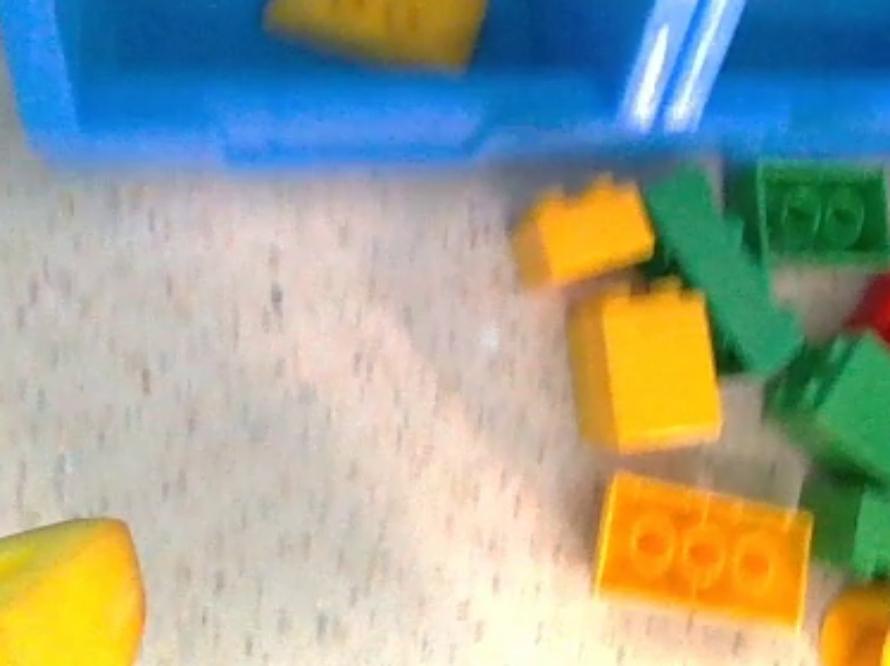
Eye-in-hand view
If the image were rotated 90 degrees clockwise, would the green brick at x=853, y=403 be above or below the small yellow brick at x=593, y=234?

Below

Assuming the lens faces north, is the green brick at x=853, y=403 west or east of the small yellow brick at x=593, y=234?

East

